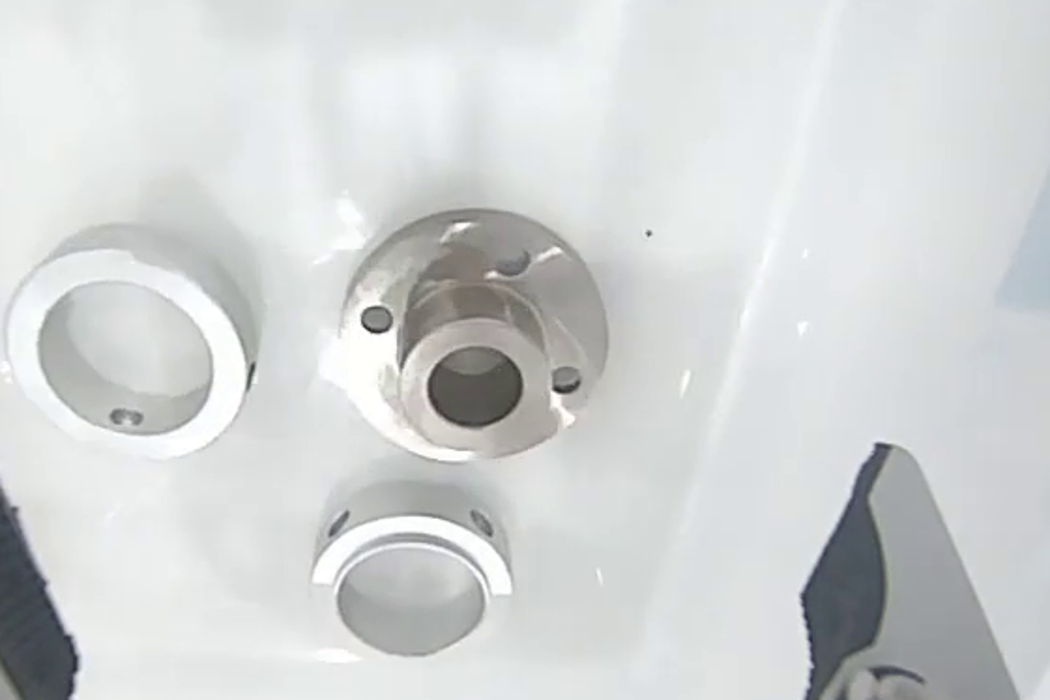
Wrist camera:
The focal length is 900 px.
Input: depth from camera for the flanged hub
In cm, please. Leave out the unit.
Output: 17.6
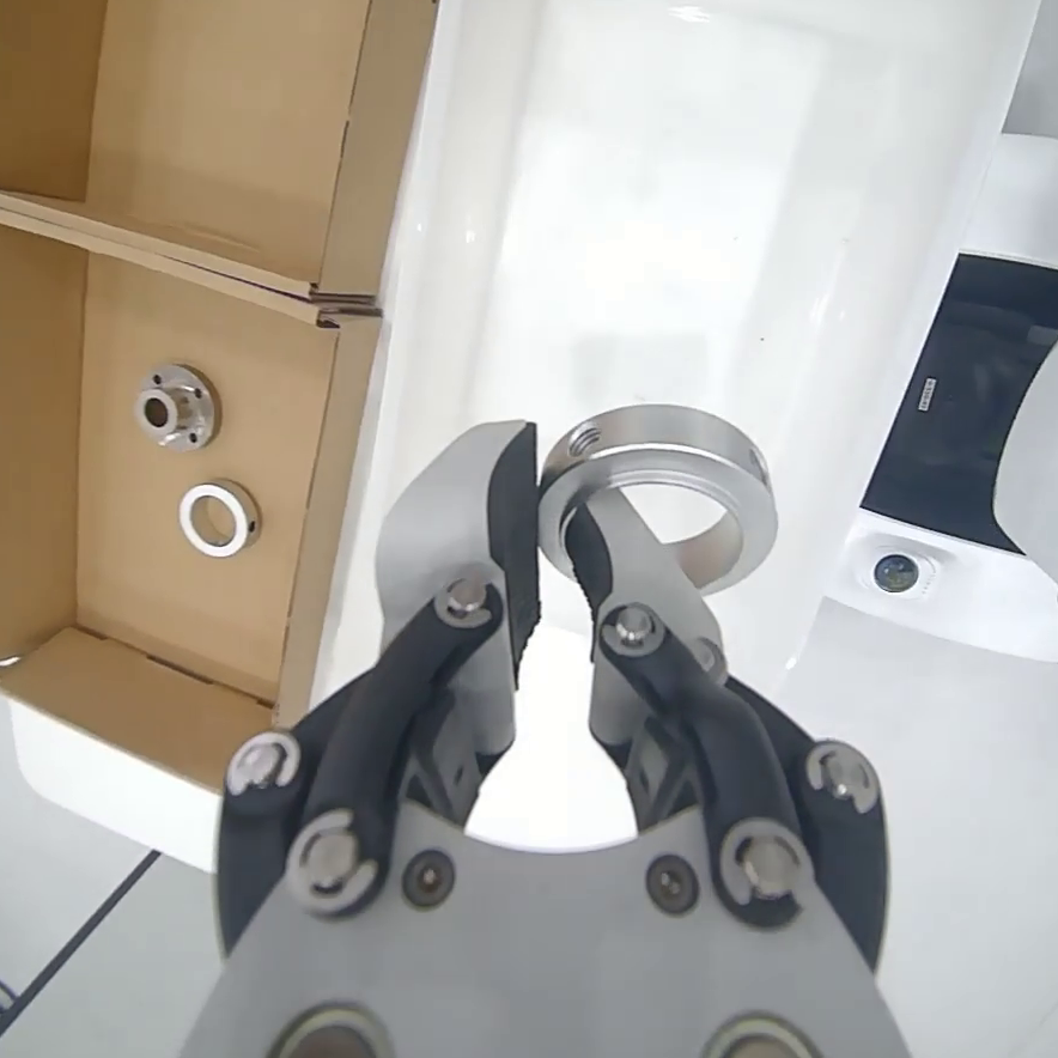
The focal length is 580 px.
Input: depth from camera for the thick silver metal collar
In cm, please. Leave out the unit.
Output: 11.7
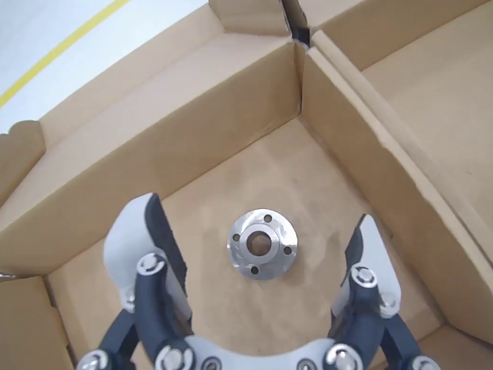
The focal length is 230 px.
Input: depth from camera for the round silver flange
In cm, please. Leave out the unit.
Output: 17.5
